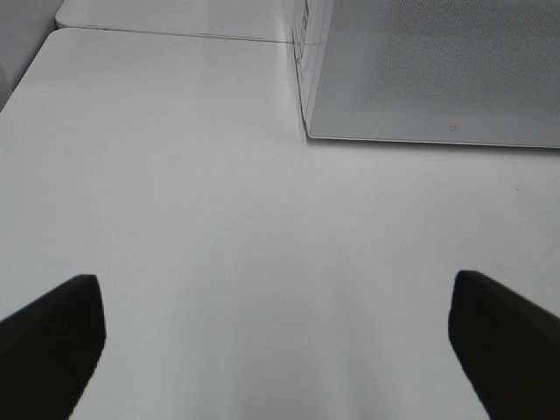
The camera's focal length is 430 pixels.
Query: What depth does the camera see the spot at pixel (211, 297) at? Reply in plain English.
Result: The camera is separated from the spot at pixel (211, 297) by 0.390 meters.
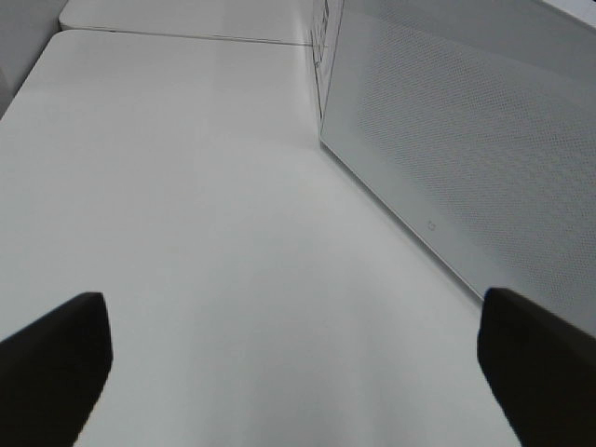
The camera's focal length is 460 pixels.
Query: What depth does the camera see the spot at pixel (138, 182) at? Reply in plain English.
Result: The camera is separated from the spot at pixel (138, 182) by 0.488 meters.
